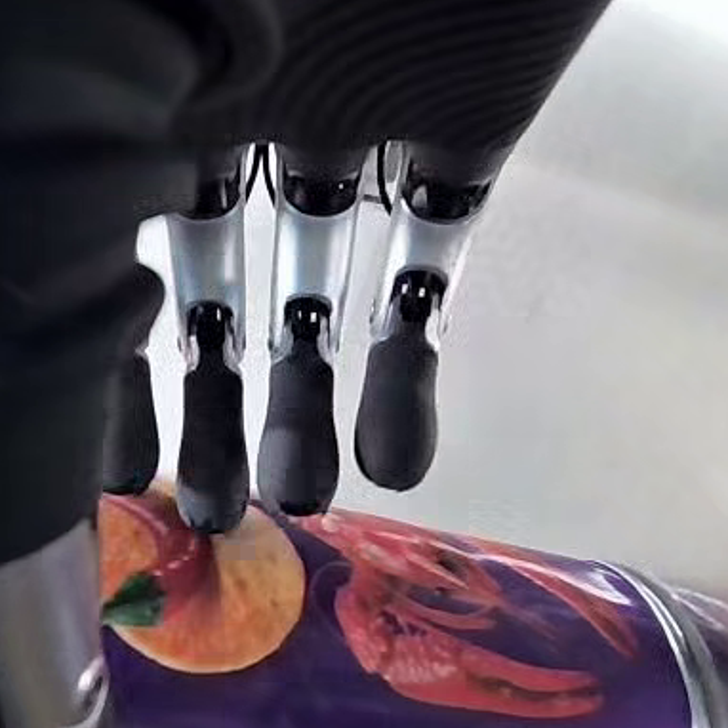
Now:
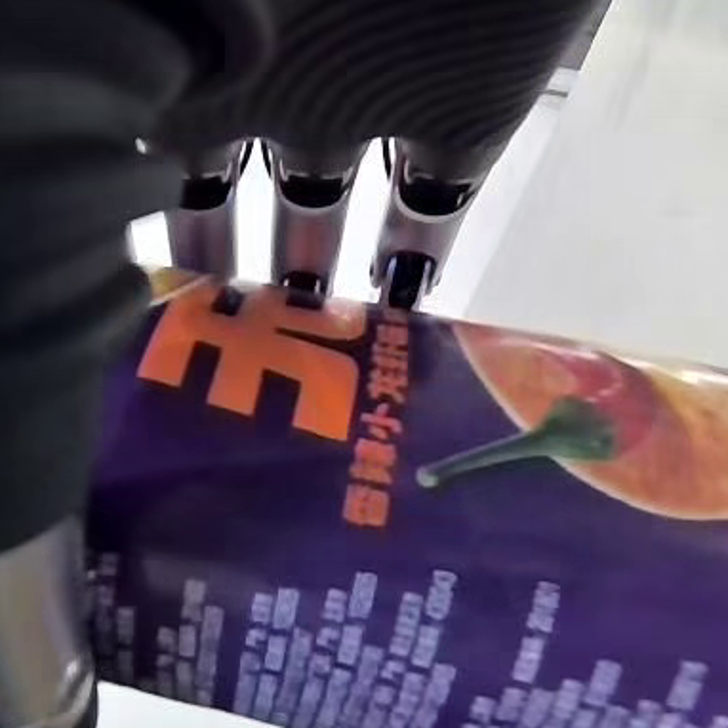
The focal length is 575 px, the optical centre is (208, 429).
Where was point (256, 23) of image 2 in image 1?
on the gripper
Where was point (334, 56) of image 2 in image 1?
on the gripper
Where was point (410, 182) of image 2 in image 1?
on the gripper
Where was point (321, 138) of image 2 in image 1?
on the gripper
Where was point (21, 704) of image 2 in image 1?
on the gripper
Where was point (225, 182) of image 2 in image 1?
on the gripper
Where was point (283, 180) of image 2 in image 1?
on the gripper
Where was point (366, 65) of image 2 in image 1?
on the gripper
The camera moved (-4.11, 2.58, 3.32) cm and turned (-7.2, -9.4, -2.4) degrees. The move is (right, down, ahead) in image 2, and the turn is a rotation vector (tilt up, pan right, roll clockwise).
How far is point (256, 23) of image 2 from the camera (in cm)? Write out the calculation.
In image 1: it moves with the camera, so can't triangulate
Depth by eye ≈ 5.1 cm
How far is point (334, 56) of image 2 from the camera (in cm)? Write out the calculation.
In image 1: it moves with the camera, so can't triangulate
Depth by eye ≈ 6.7 cm
